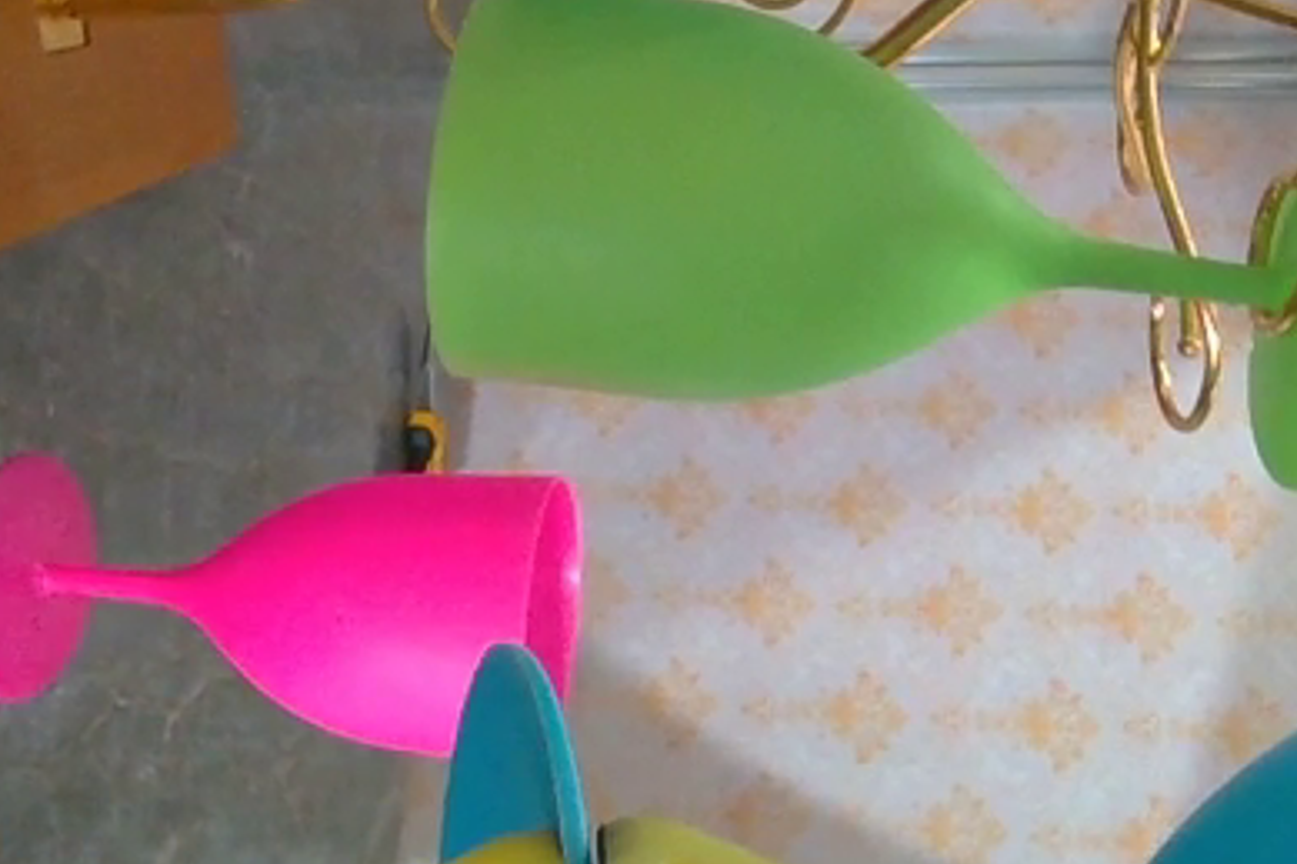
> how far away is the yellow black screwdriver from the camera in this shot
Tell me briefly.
31.2 in.
